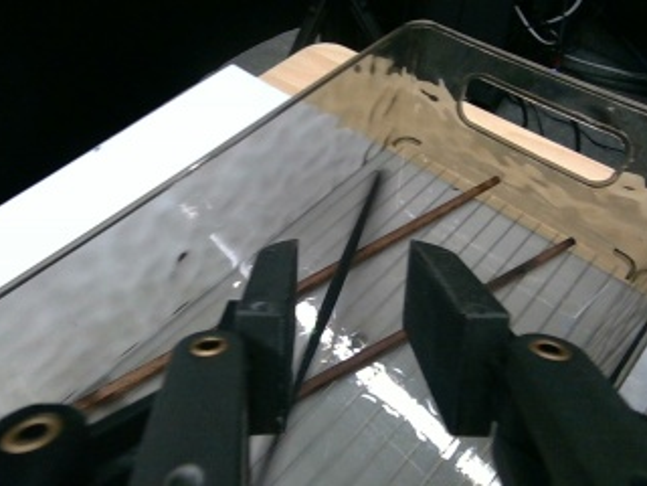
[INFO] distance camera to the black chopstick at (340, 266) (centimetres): 22.7
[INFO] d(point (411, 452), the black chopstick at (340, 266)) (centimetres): 9.2
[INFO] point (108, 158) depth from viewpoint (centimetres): 28.8
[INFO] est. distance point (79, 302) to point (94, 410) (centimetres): 5.2
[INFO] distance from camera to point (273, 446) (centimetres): 17.9
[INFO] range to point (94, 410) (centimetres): 18.5
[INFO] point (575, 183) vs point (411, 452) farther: point (575, 183)
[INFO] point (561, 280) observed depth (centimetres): 21.5
